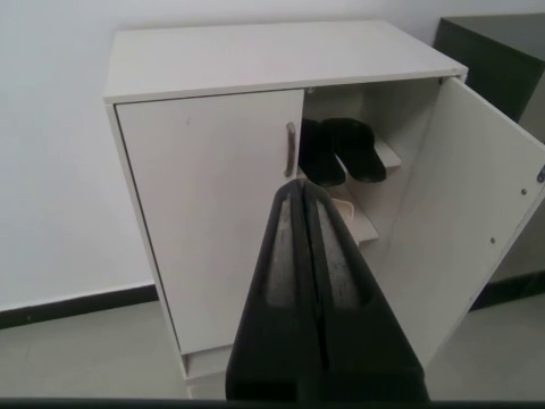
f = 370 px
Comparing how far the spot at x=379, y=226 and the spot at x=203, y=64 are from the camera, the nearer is the spot at x=203, y=64.
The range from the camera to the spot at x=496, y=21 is 83.4 cm.
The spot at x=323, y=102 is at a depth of 92.0 cm.
